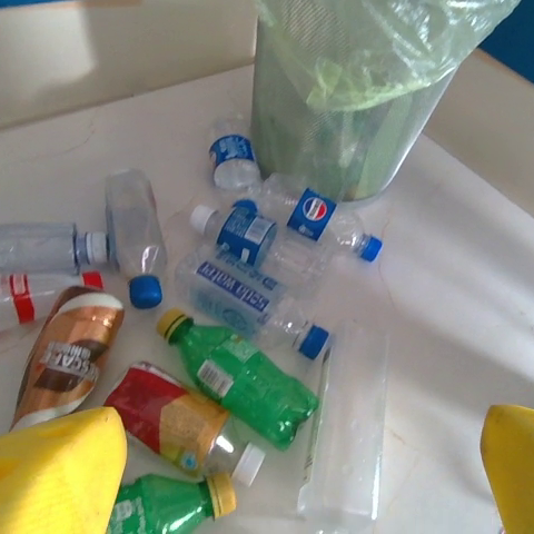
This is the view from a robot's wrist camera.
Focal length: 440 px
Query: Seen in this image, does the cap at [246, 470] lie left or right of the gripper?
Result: left
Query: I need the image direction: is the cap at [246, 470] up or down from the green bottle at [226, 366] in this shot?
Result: down
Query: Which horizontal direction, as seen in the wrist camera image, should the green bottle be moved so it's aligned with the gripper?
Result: right
